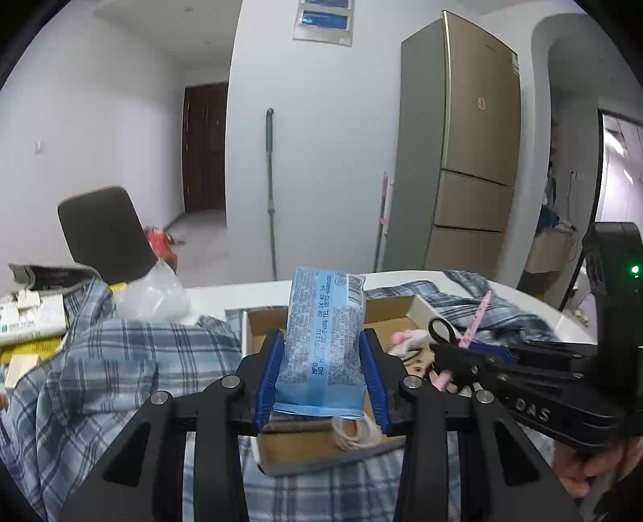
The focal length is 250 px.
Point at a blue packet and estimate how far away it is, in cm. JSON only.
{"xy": [320, 381], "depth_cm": 10.0}
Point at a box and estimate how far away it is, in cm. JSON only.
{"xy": [302, 452], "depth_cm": 17.0}
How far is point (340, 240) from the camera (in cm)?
146.3
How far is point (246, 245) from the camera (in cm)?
137.4
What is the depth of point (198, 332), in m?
0.26
